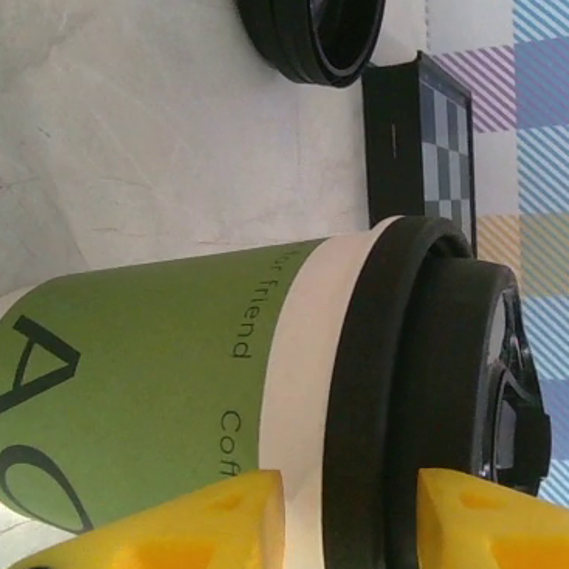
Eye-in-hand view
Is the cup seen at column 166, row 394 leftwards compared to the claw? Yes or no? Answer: Yes.
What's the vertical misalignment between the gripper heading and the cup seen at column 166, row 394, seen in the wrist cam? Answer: 4 millimetres up.
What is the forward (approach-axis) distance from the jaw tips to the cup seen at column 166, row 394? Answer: Roughly 21 millimetres.
